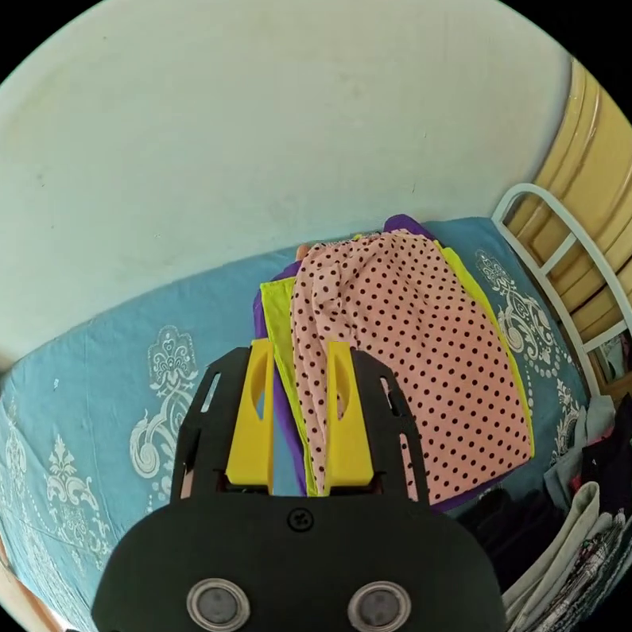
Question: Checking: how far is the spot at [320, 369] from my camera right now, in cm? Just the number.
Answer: 27.0

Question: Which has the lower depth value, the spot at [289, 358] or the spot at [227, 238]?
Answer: spot at [289, 358]

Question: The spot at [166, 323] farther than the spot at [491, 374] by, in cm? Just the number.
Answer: 18.1

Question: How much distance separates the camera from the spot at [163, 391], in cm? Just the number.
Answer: 33.2

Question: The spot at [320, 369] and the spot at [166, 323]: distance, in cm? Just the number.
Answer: 35.2

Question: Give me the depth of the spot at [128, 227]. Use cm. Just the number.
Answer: 33.6

